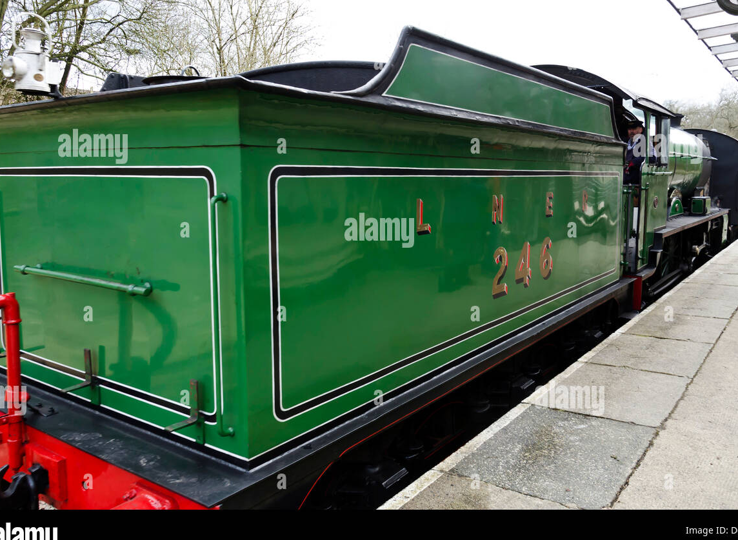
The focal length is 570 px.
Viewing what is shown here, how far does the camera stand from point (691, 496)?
105 inches

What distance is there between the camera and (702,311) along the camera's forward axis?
6.42 m

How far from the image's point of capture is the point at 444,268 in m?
2.97

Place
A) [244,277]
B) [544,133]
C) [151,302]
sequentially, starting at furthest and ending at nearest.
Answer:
1. [544,133]
2. [151,302]
3. [244,277]

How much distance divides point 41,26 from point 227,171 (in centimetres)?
1110

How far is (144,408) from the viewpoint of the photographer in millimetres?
2319

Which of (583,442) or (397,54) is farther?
(583,442)

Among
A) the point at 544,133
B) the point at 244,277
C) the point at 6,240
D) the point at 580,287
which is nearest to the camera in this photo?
the point at 244,277

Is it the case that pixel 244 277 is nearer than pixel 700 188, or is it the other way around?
pixel 244 277

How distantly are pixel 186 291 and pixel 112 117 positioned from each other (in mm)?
741

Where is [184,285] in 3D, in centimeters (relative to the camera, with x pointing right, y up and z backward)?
(-68, -6, -210)

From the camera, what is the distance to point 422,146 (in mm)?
2672

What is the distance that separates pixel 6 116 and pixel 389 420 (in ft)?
7.43

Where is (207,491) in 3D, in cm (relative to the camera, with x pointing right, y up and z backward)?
(-52, -72, -186)

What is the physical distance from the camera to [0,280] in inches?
116

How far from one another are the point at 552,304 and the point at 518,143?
1.48 metres

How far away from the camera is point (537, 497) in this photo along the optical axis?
265cm

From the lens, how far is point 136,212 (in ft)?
7.31

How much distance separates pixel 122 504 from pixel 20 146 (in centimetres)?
174

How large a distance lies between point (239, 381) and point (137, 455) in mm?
551

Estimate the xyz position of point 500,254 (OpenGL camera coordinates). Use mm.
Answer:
(818, 97, -3512)

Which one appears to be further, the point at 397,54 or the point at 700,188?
the point at 700,188

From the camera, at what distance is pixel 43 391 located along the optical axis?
2.80 metres
